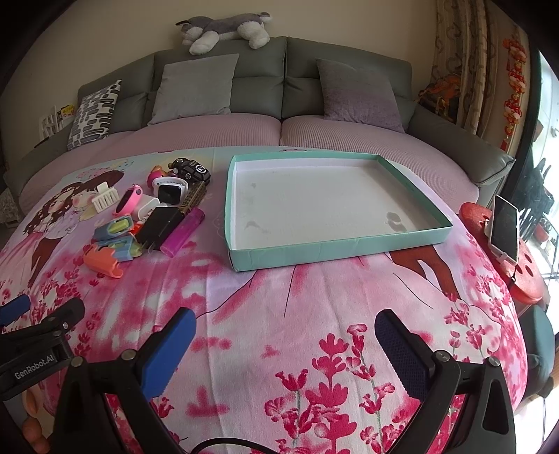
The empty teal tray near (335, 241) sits 20.5 centimeters from the camera.
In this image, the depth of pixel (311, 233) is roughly 25.4 centimeters.
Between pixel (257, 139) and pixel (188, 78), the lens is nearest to pixel (257, 139).
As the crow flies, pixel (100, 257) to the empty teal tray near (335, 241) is 26.8 centimeters.
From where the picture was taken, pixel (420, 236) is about 22.4 centimeters away.
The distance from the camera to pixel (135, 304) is 16.7 centimeters.
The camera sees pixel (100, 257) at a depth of 18.4 centimeters.
